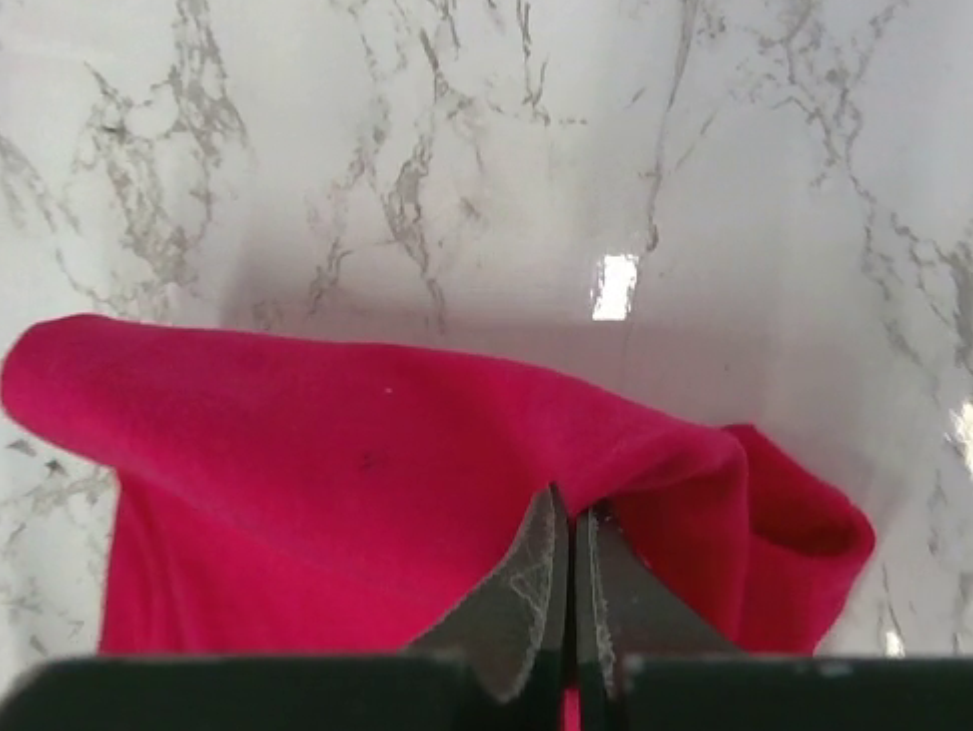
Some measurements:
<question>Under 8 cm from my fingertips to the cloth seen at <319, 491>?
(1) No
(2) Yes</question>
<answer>(2) Yes</answer>
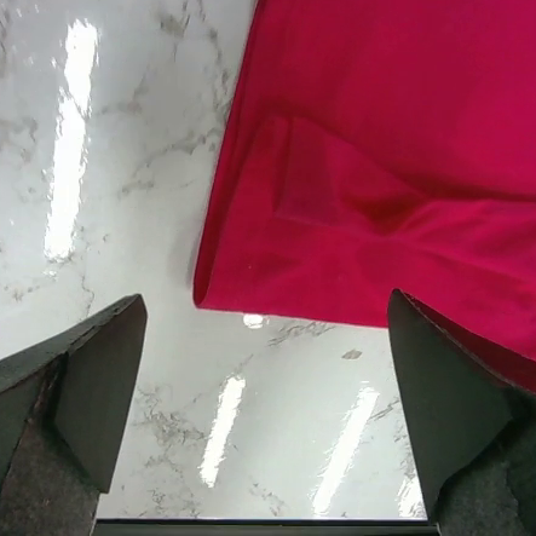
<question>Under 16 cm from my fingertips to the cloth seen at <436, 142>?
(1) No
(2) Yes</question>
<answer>(2) Yes</answer>
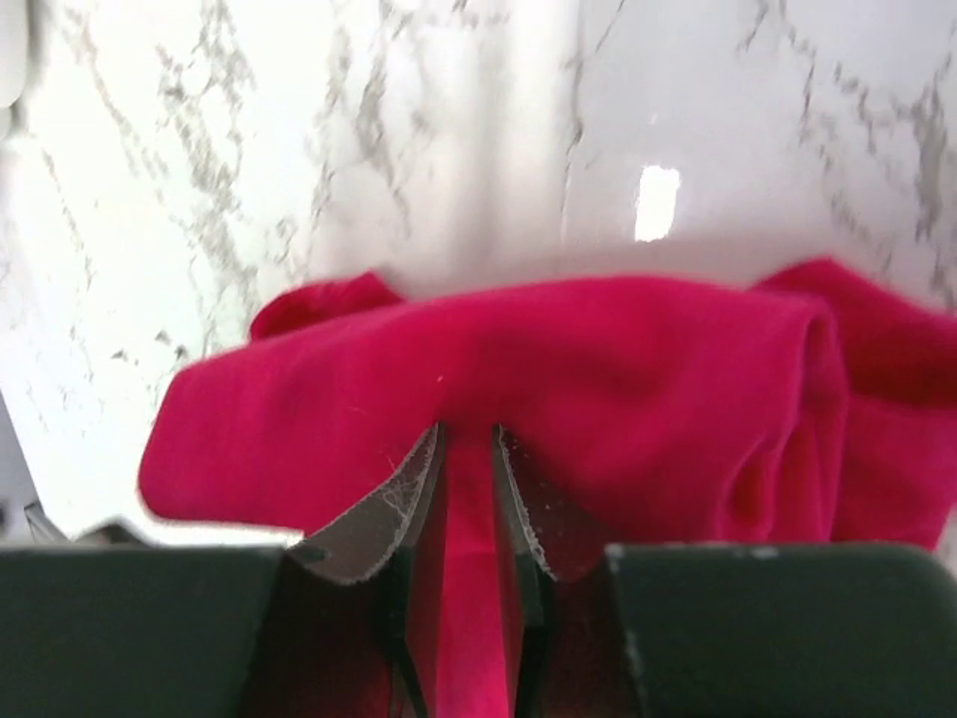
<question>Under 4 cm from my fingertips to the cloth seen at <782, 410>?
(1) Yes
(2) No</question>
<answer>(2) No</answer>
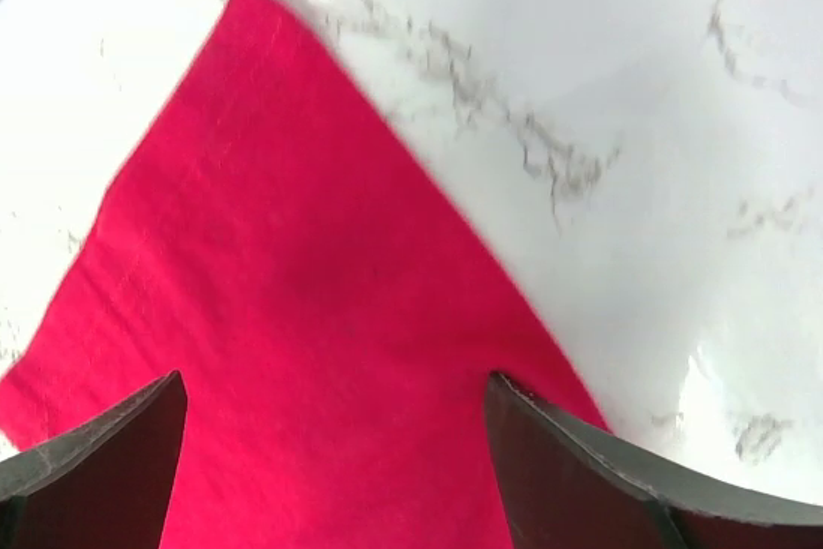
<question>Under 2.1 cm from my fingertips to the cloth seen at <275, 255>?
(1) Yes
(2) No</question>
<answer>(2) No</answer>
